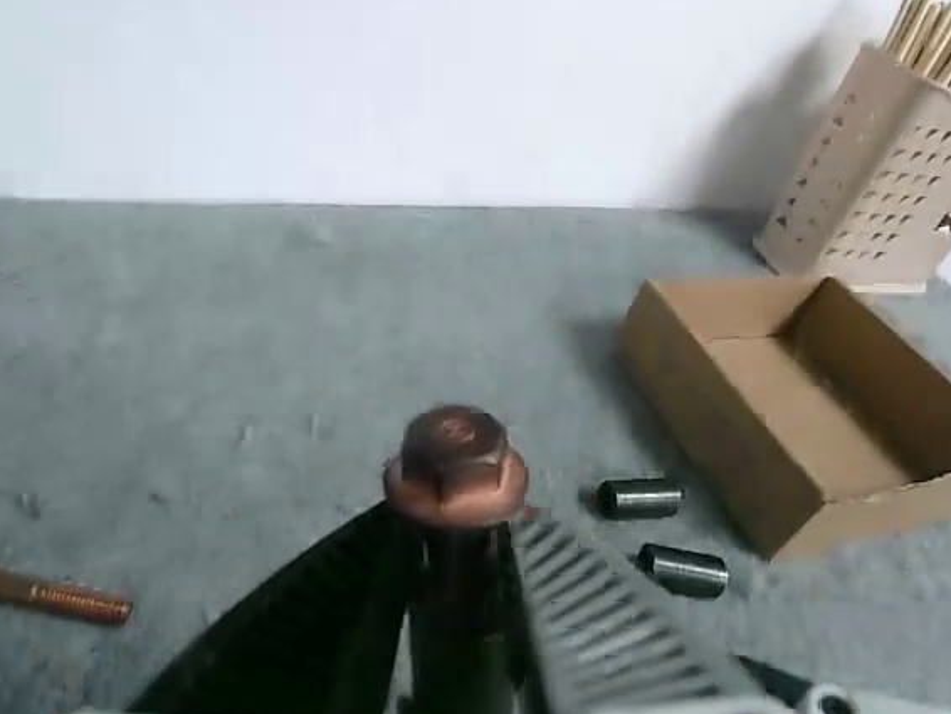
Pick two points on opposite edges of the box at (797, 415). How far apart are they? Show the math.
True span ≈ 18.0 cm
Endpoints: (648, 284), (919, 523)
Span in the image = √((919 - 648)² + (523 - 284)²) = 361 px
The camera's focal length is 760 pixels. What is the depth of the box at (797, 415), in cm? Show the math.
Distance = focal length × true span / span in the image = 760 × 18.0 / 361 = 37.9 cm
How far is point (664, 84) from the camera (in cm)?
52.5
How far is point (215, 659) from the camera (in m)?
0.088
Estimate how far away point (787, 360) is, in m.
0.481
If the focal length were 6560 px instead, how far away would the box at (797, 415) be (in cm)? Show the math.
Distance = focal length × true span / span in the image = 6560 × 18.0 / 361 = 327.1 cm
